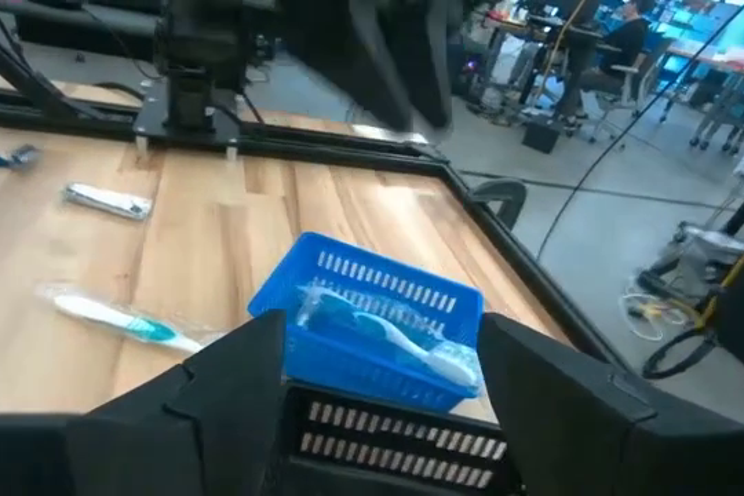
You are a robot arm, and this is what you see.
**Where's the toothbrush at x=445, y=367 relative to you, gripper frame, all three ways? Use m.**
right 0.048, then down 0.106, then forward 0.133

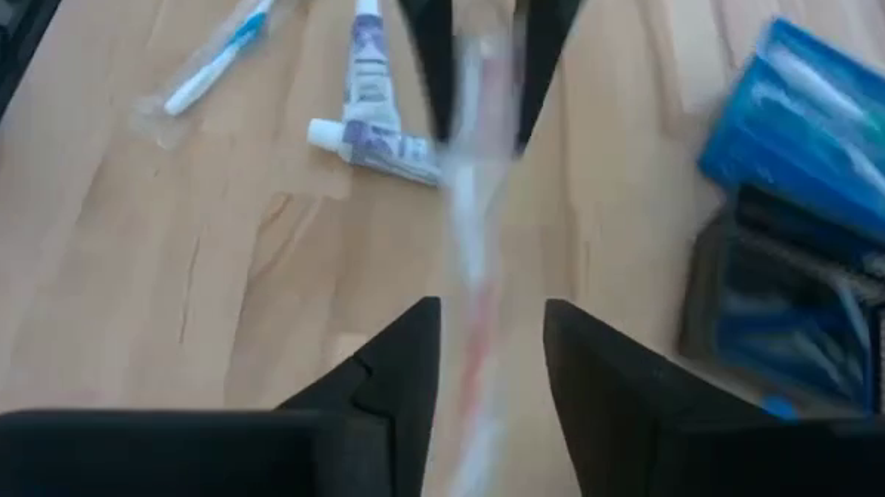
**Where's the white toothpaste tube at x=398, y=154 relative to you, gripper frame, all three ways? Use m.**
left 0.044, then up 0.000, then forward 0.182

